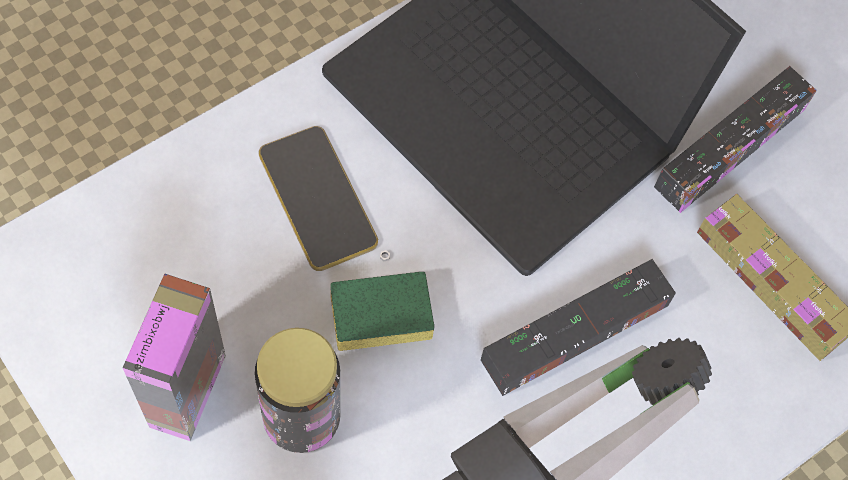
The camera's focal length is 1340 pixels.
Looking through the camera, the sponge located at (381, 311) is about 1.31 m away.
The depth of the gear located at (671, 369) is 0.98 m.
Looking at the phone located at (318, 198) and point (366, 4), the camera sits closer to the phone located at (318, 198).
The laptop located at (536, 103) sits 1.44 m from the camera.
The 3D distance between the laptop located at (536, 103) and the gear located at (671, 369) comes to 0.52 m.
